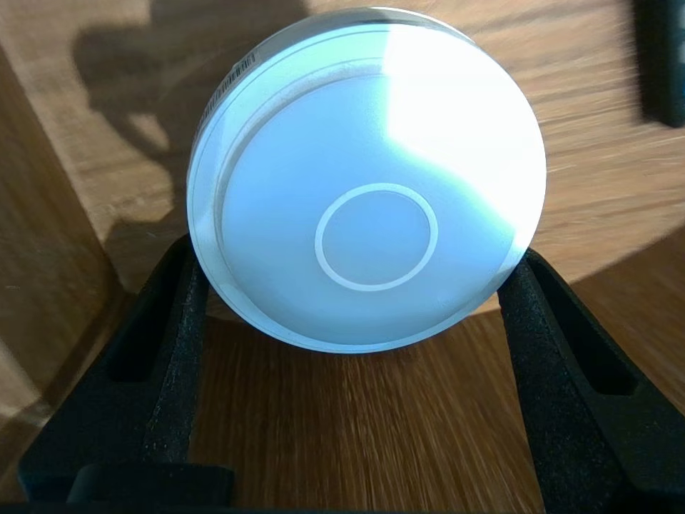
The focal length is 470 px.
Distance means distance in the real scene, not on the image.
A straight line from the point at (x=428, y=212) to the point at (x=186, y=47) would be 9.4 cm long.
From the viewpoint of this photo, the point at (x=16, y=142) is 12.9 cm away.
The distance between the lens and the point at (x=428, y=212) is 9.7 cm.
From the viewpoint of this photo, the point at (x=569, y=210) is 18.4 cm away.
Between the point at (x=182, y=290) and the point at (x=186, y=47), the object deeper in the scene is the point at (x=186, y=47).
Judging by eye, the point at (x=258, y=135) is 8.6 cm from the camera.
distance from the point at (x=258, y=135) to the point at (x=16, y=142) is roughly 9.1 cm
